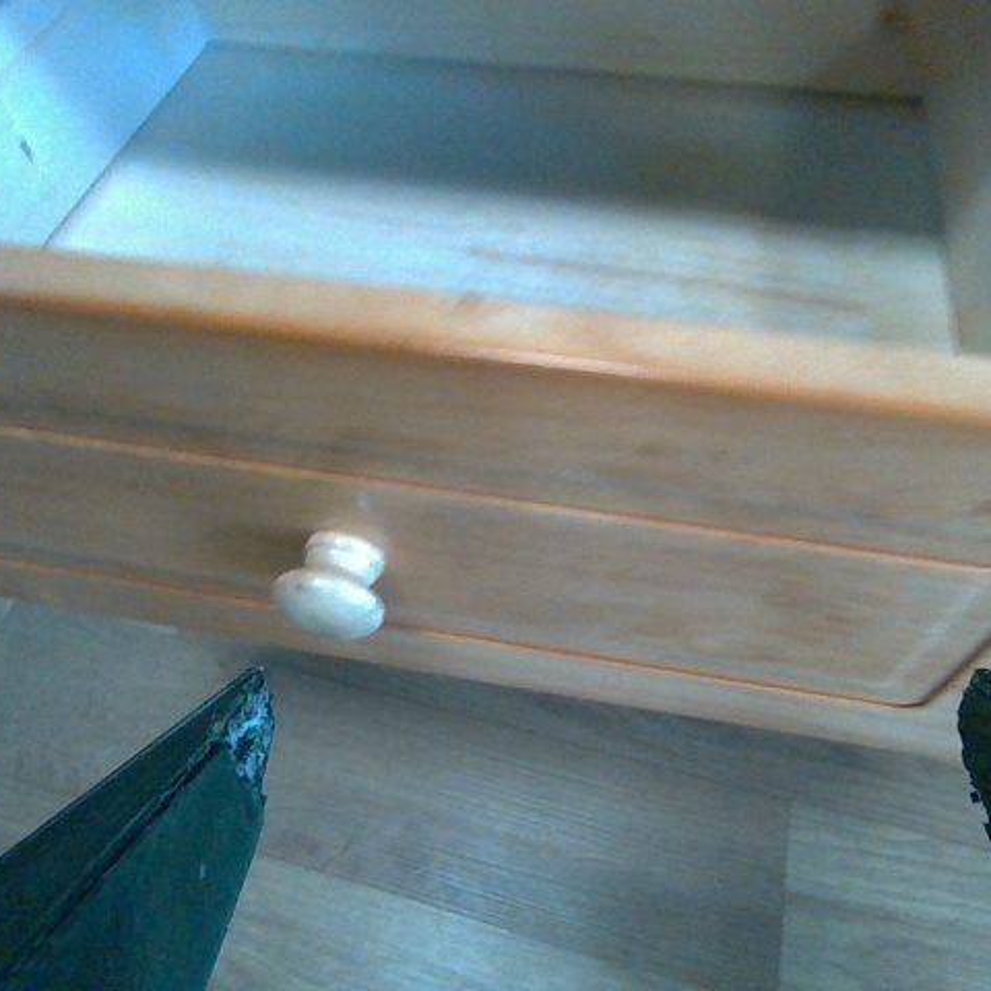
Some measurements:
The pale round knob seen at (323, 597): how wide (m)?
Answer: That'd be about 0.021m.
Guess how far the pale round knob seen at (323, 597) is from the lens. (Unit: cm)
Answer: I'd say 17.8cm.
